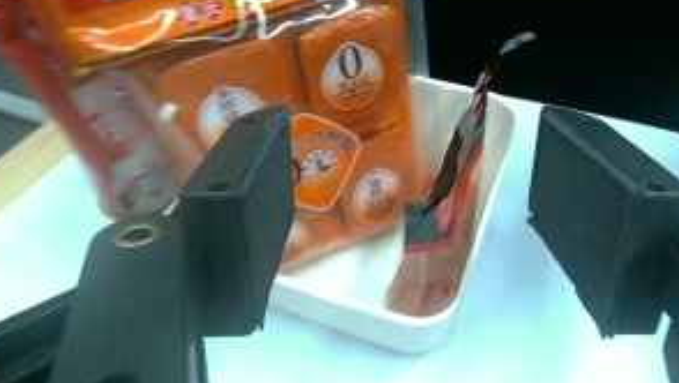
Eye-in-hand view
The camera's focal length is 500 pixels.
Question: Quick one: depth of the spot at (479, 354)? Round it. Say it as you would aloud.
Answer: Twenty-eight centimetres.

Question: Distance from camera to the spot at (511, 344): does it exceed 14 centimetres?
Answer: Yes.

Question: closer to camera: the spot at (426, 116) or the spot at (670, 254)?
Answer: The spot at (670, 254).

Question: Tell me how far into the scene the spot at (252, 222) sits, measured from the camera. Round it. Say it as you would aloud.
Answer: Eight centimetres.

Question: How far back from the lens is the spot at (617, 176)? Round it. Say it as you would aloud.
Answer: Eight centimetres.

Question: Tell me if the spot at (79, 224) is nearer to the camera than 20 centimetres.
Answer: No.

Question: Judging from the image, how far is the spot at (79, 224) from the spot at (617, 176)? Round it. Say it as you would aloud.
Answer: Thirty-seven centimetres.

